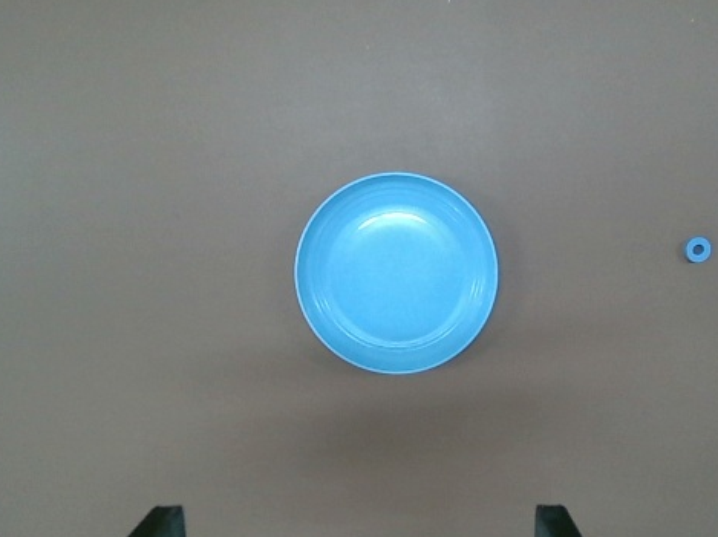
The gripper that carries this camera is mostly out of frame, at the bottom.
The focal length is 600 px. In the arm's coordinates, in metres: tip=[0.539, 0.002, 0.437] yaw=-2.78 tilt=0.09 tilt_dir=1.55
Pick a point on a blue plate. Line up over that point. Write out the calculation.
Blue plate: at (397, 257)
Spot straight below the gripper: (404, 280)
Error right in the picture ~ -0.007 m
Error up in the picture ~ 0.023 m
Picture right, in the arm's axes = (cos(yaw), sin(yaw)) = (cos(-2.78), sin(-2.78)) = (-0.935, -0.354)
Picture up, in the arm's axes = (-sin(yaw), cos(yaw)) = (0.354, -0.935)
Move = error right * picture right + error up * picture up = -0.007 * (-0.935, -0.354) + 0.023 * (0.354, -0.935) = (0.015, -0.019) m
Goal = tip + move = (0.539, 0.002) + (0.015, -0.019) = (0.554, -0.017) m
Length of the move = sqrt(0.015**2 + (-0.019)**2) = 0.024 m
Lined up before the move (within 0.02 m)? 0.024 >= 0.02, so no
